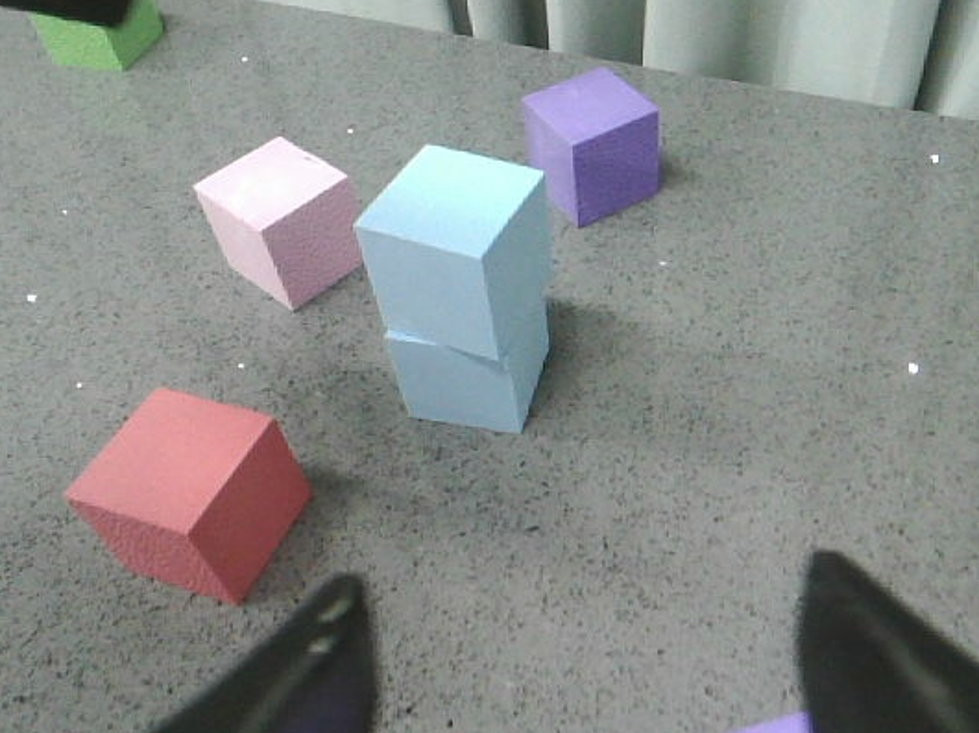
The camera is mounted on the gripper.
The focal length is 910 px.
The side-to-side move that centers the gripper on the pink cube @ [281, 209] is 16.2 cm to the left.
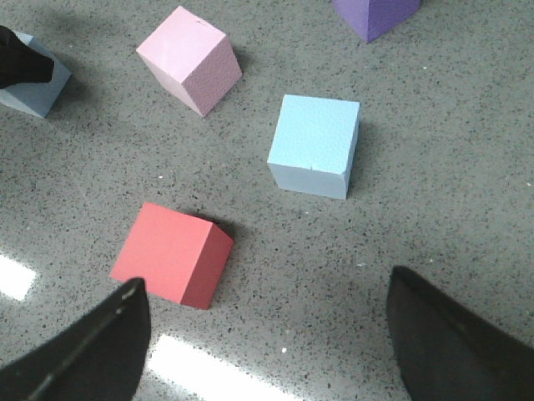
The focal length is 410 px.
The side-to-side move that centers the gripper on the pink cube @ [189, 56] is 7.0 cm to the left.
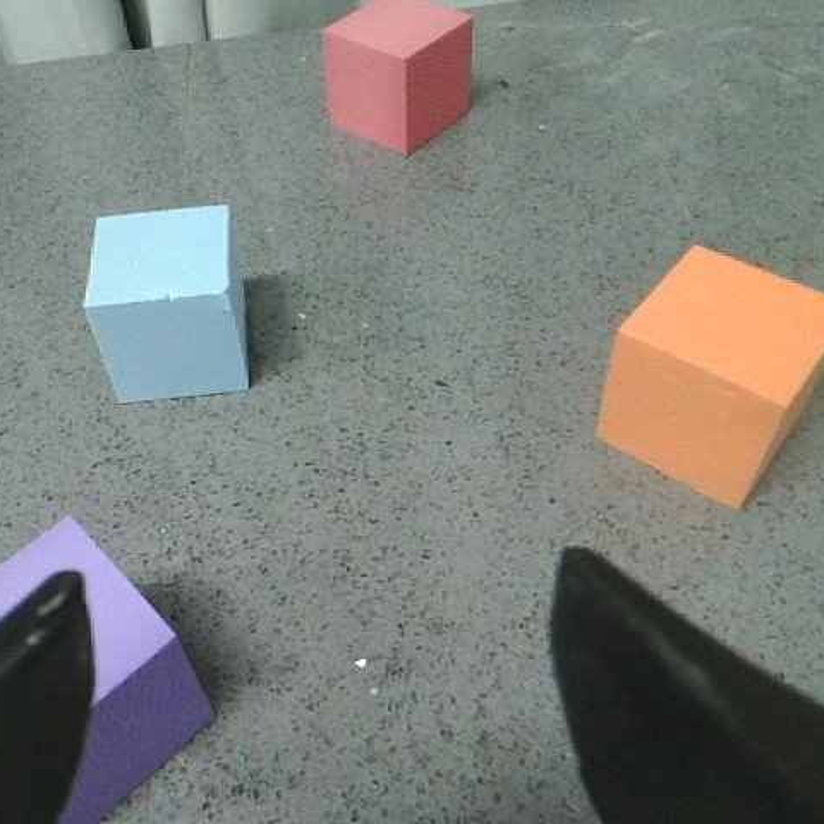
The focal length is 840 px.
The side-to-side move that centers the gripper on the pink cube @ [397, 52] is 3.9 cm to the right.
